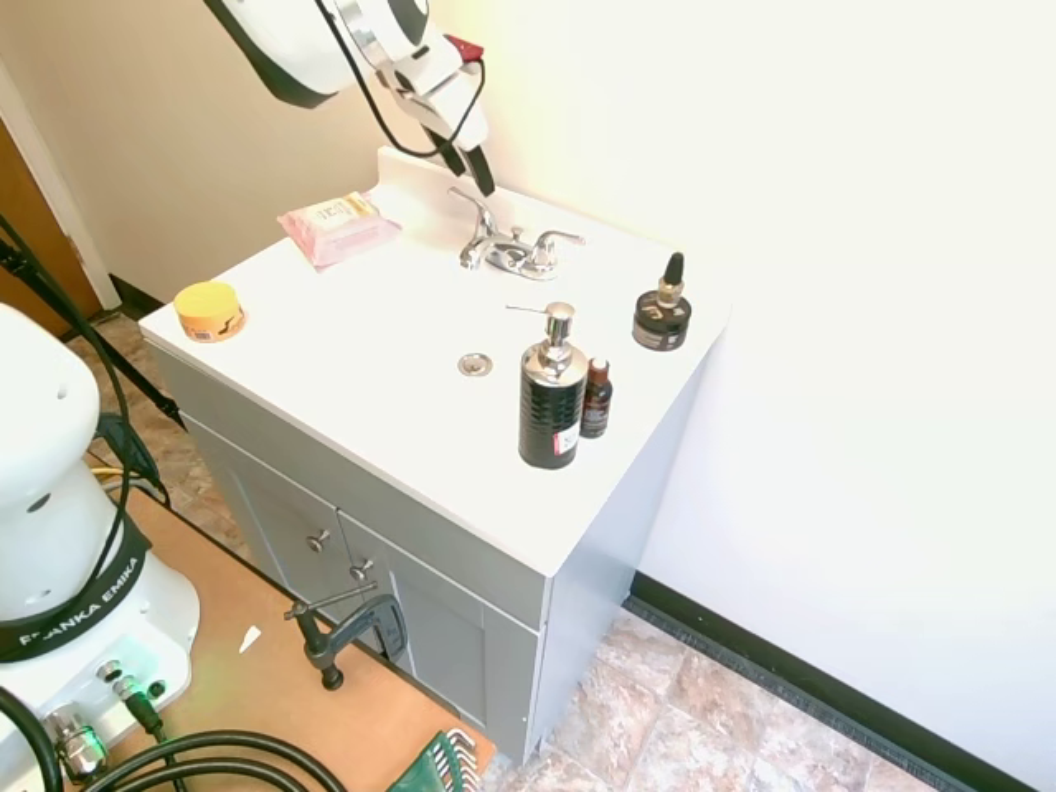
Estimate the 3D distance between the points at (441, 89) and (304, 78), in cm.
14.9
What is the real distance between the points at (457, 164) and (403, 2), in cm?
30.1
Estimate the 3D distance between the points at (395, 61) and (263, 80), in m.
0.15
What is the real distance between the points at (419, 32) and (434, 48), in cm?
6.8
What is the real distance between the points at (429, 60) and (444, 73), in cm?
2.1
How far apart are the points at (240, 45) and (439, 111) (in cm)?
20.7
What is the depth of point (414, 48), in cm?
71.7
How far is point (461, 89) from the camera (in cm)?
72.0
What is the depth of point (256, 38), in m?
0.60
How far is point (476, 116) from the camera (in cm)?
73.8
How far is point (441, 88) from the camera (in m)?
0.72
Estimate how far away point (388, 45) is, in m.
0.63
